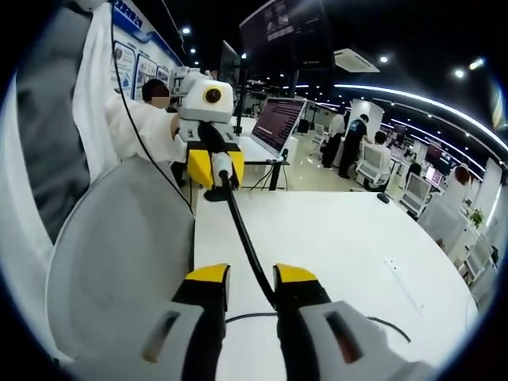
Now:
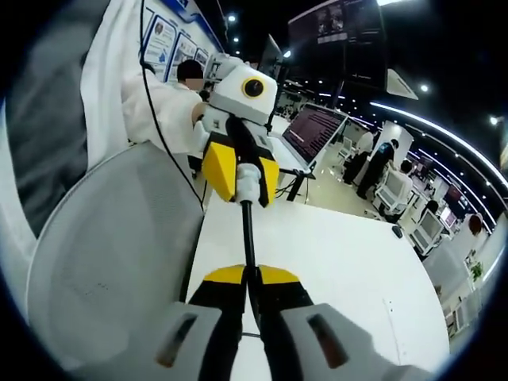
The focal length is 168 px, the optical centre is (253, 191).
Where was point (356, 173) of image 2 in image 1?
[334, 155]
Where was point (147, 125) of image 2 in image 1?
[131, 141]
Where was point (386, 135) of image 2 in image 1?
[356, 112]
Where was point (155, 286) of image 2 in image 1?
[164, 284]
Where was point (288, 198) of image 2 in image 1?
[270, 189]
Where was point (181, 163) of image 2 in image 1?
[165, 170]
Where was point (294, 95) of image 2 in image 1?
[259, 94]
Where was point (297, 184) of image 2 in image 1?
[275, 175]
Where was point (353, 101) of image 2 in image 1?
[317, 87]
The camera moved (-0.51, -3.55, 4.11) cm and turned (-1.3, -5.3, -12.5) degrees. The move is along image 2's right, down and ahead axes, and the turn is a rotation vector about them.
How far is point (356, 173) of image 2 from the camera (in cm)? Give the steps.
In image 1: (334, 155)
Lens distortion: too large to triangulate
Depth ≈ 349.1 cm
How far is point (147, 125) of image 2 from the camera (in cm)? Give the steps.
In image 1: (131, 141)
Lens distortion: too large to triangulate
Depth ≈ 23.4 cm
